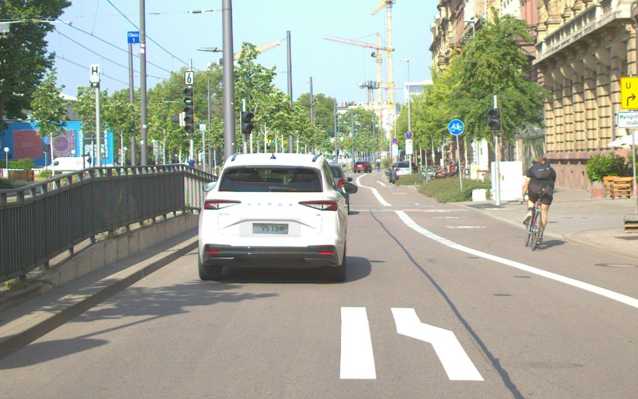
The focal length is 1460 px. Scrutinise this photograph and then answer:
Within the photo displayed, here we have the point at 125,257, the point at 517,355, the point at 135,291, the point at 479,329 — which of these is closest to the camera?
the point at 517,355

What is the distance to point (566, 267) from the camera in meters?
21.2

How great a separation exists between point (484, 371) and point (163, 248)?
40.7 ft

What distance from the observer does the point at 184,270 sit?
19.4 metres

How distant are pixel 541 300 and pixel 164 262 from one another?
18.6 feet

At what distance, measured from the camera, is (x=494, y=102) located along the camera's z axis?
55500 millimetres

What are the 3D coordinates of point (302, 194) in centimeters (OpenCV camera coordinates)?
(-19, -6, 1683)

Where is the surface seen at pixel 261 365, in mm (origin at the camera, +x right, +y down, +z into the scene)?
(-427, 1226, 10871)

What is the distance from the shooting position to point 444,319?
47.0 ft

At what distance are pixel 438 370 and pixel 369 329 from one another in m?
2.58

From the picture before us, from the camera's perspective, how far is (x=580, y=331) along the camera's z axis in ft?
43.9

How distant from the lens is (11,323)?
1233 cm

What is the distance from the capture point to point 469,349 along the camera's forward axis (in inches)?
469

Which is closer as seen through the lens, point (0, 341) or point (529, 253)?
point (0, 341)

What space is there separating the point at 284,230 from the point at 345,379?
6.66 m

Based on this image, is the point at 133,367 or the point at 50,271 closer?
the point at 133,367

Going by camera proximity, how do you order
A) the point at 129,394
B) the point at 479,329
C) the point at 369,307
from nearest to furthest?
the point at 129,394 → the point at 479,329 → the point at 369,307

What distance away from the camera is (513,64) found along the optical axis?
56.4 meters

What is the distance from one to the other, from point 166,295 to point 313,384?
640 centimetres

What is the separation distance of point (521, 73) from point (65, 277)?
142 ft

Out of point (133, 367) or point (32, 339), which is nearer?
point (133, 367)

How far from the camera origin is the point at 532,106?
56654 millimetres

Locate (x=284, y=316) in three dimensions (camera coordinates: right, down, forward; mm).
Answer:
(-338, 1135, 14234)
